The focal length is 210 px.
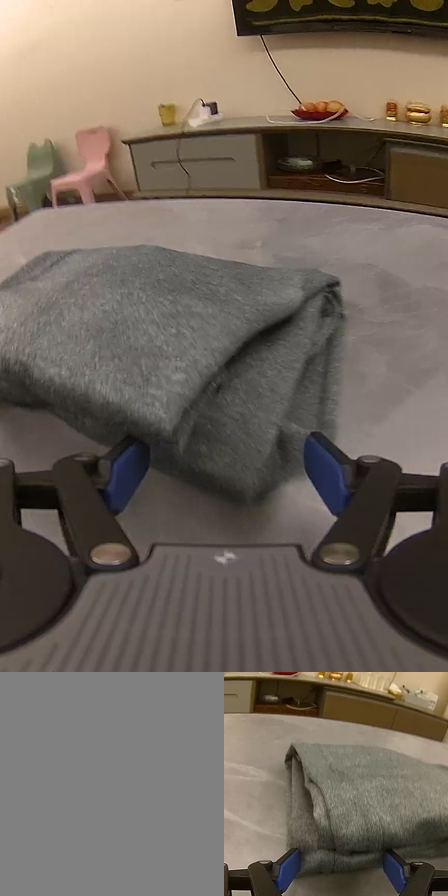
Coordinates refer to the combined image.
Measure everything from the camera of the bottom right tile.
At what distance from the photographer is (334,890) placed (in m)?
0.164

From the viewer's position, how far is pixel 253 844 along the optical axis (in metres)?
0.188

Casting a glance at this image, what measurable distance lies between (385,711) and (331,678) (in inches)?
20.93

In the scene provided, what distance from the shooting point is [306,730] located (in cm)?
45.8

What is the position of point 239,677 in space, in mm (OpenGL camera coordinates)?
(-650, 737, -1174)

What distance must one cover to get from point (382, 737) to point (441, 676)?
185.8 centimetres

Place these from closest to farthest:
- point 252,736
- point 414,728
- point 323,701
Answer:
point 252,736
point 323,701
point 414,728

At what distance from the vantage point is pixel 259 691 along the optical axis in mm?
1426

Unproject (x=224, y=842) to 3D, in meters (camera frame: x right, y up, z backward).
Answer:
(-0.111, -0.055, -0.180)

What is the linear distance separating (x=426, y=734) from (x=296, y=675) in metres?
1.218

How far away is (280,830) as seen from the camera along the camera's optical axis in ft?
0.692

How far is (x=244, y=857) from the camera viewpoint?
6.80 inches

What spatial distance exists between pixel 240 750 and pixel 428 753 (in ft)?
1.532

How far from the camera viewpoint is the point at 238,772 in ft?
0.904

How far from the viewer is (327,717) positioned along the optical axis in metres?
1.465

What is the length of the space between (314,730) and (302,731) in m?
0.031

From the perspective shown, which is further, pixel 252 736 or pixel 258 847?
pixel 252 736

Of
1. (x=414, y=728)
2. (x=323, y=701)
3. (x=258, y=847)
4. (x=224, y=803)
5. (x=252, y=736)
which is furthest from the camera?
(x=414, y=728)

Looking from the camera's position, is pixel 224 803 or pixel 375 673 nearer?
pixel 224 803

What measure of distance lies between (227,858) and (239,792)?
0.324 ft

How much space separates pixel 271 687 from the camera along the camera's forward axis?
1.512 m

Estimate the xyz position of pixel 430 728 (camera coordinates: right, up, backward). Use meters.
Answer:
(0.831, 0.518, -1.691)
